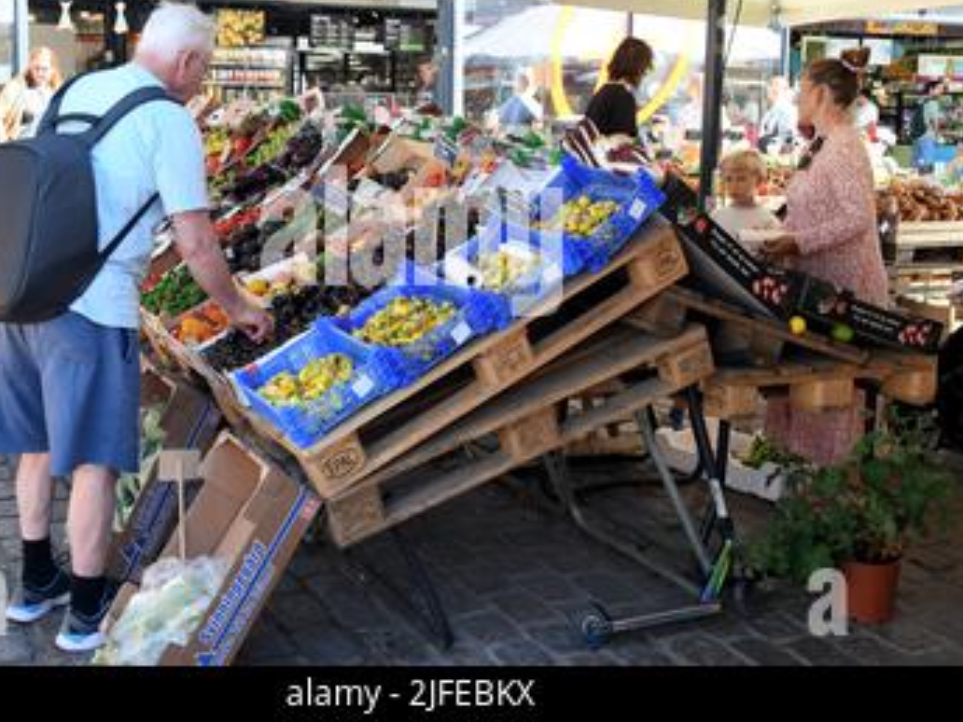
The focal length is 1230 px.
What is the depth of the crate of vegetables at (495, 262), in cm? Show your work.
Edges: (441, 269), (563, 270)
Physical size ≈ 33.1 cm
Size in the image = sqrt((563 - 441)^2 + (270 - 269)^2) = 122 px
Depth = focal length * physical size / size in the image = 1230 * 33.1 / 122 = 333.7 cm
